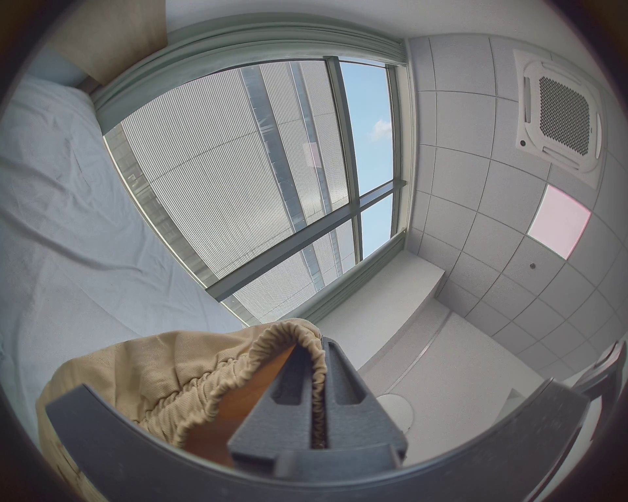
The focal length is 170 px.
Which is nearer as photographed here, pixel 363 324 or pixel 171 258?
pixel 171 258

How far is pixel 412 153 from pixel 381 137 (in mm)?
444

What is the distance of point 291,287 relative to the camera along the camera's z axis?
5.729ft

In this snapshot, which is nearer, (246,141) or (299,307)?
(246,141)

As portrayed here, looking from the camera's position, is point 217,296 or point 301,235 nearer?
point 217,296

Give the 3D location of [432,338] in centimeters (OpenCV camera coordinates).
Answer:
(193.5, 142.5, 224.4)

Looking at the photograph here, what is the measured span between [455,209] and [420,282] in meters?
1.16

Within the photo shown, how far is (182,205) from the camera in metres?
0.90

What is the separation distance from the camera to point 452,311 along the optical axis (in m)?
2.45

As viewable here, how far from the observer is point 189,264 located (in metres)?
1.09

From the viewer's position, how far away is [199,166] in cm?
86.5

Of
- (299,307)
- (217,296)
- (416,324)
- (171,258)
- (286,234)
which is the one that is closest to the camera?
(171,258)

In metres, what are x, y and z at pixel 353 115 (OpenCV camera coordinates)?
(0.372, -1.306, 1.331)

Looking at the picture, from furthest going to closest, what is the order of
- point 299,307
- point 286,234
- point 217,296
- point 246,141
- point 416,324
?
point 416,324
point 299,307
point 286,234
point 217,296
point 246,141

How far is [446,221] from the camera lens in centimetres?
186.5

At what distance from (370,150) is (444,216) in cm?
128.4

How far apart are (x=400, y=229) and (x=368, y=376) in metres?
2.36

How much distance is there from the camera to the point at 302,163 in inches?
51.05

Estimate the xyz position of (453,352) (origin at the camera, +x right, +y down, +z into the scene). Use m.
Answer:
(2.215, 1.605, 1.971)

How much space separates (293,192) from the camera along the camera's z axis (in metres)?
1.37

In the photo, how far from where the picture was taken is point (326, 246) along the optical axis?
181.6 centimetres

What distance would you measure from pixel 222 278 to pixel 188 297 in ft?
1.74

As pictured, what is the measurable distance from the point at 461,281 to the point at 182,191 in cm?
339.3
